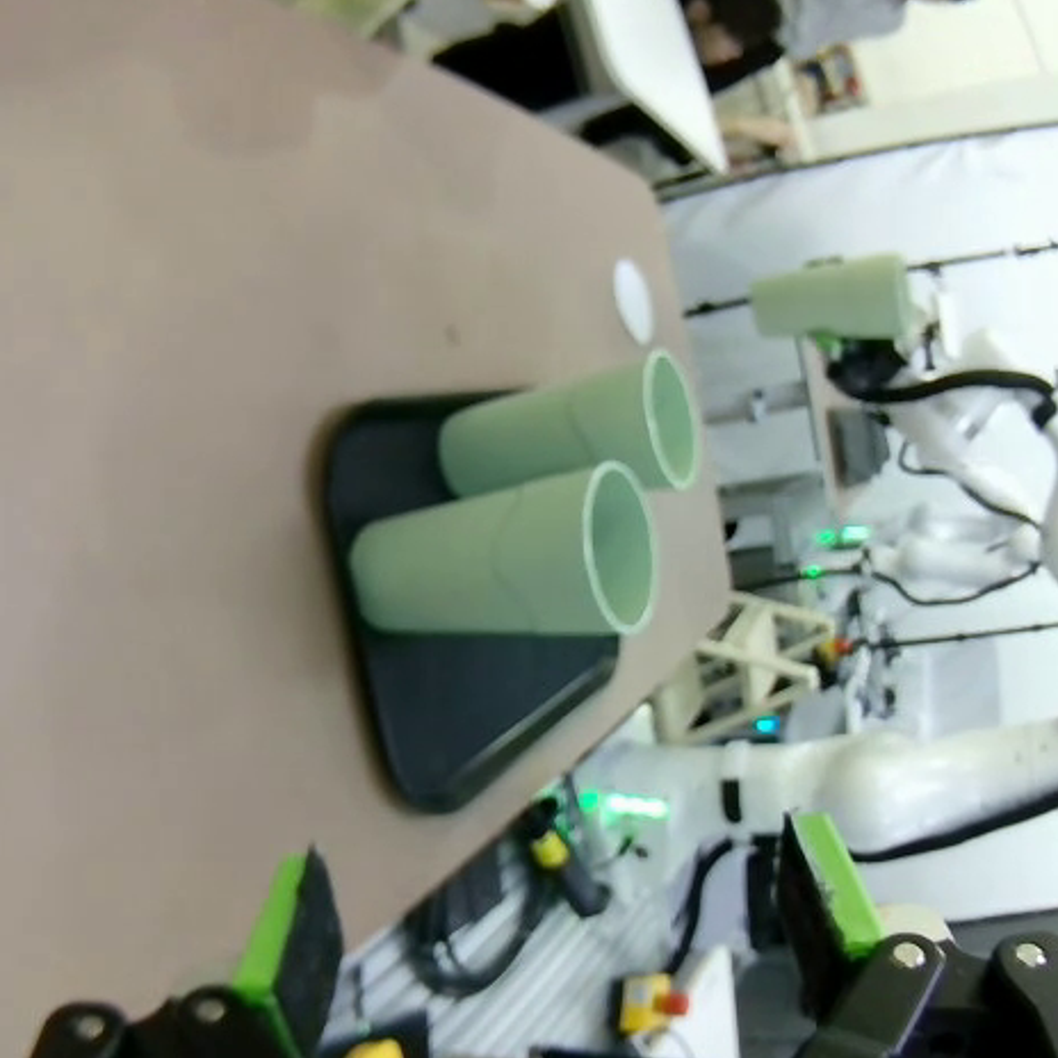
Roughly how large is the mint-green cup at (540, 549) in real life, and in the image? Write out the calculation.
Physical size ≈ 17.1 cm
Edges: (352, 549), (655, 549)
Size in pixels = 655 - 352 = 303 px
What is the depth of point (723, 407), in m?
2.801
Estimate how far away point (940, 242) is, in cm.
248.2
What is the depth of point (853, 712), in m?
2.366
